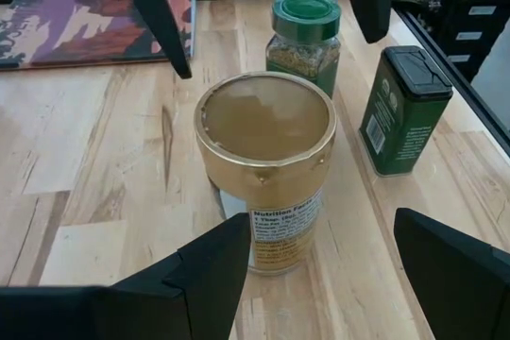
> Which way should the dark green tin at column 403, row 110 slide to reach the farther side edge of the photo, left or right?
Left.
> To drag the dark green tin at column 403, row 110 toward the centre of the photo, which way should it be pulled, right or left?
Left.
